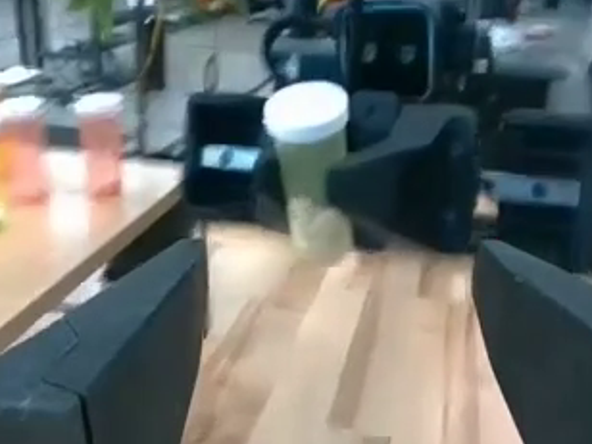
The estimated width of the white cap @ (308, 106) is 3 cm.
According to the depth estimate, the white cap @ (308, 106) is 20 cm from the camera.
